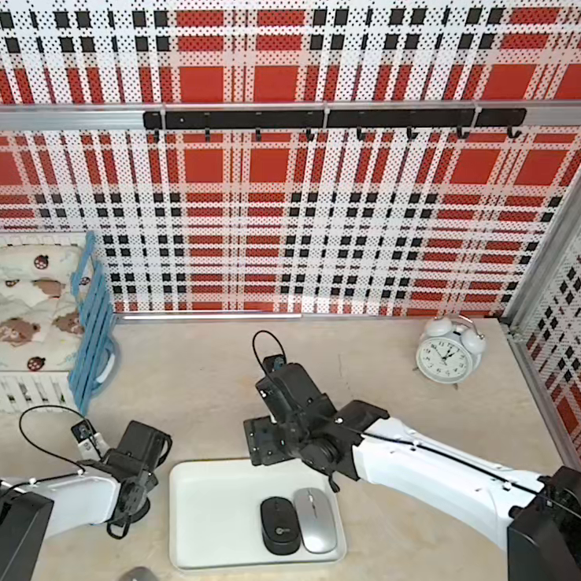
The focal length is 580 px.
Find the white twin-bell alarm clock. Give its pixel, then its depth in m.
(449, 352), 1.065 m
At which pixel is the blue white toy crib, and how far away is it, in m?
(5, 321), 1.091 m
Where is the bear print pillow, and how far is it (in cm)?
(48, 271), 109.5 cm
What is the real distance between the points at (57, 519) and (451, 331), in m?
0.788
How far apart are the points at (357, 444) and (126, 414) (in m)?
0.571
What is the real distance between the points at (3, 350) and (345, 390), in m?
0.653
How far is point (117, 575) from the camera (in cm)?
88.8
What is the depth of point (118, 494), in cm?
69.8
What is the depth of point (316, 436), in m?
0.650
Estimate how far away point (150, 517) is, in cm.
95.0
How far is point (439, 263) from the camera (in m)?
1.184
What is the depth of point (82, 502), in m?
0.624
